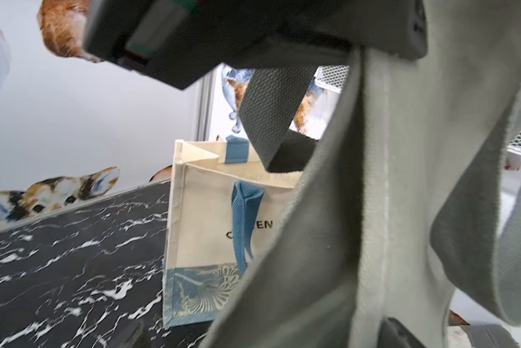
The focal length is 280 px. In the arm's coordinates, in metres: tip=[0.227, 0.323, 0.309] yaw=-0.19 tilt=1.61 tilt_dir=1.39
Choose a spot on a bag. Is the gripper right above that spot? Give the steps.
Bag: at (229, 199)
Where the gripper would land: below the picture
Offset right in the picture ≈ -0.031 m
Offset up in the picture ≈ 0.244 m
Picture right, in the arm's axes = (cos(yaw), sin(yaw)) = (cos(-0.19), sin(-0.19)) = (0.982, -0.189)
Picture up, in the arm's axes = (-sin(yaw), cos(yaw)) = (0.189, 0.982)
Move = offset right · picture right + offset up · picture up = -0.031 · (0.982, -0.189) + 0.244 · (0.189, 0.982) = (0.016, 0.245) m
Target = tip + move = (0.227, 0.323) + (0.016, 0.245) = (0.243, 0.568) m
Length of the move = √(0.016² + 0.245²) = 0.246 m
Lined up (within 0.02 m)? 0.246 ≥ 0.02, so no
